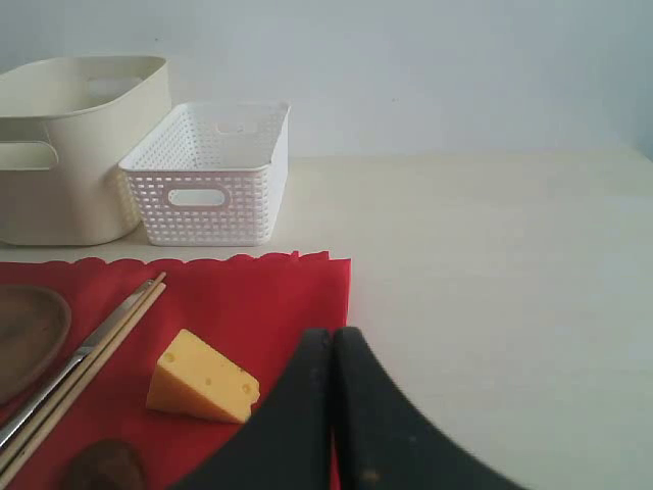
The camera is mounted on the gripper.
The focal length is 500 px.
**Question:** Please tell me the depth of the cheese seen at x=202, y=377 as seen from the camera. Answer in centimetres. No need to be exact. Format: JSON
**Answer:** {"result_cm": 33}

**Question:** Estimate, in the real 3D scene, the distance from pixel x=363, y=292 to the cheese seen at x=202, y=377. Answer in centimetres. No need to be exact. Format: JSON
**Answer:** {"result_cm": 17}

**Question:** How far is pixel x=182, y=207 from where the picture was taken (centimetres)? No need to be exact. Format: JSON
**Answer:** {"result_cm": 49}

**Question:** what is distance of pixel x=363, y=292 to the camera
Answer in centimetres. No need to be exact. Format: JSON
**Answer:** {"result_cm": 45}

**Question:** Not the pixel distance, the real one: how far is pixel x=406, y=467 from pixel x=196, y=155 (centimetres)? No need to be exact. Format: JSON
**Answer:** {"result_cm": 65}

**Question:** What's the length of the vector from pixel x=182, y=207 to pixel x=589, y=174 (centimetres)? No need to be exact. Format: JSON
**Answer:** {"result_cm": 50}

**Question:** What's the z-distance of pixel x=406, y=467 from the camera (centimetres)? No need to be exact. Format: JSON
**Answer:** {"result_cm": 6}

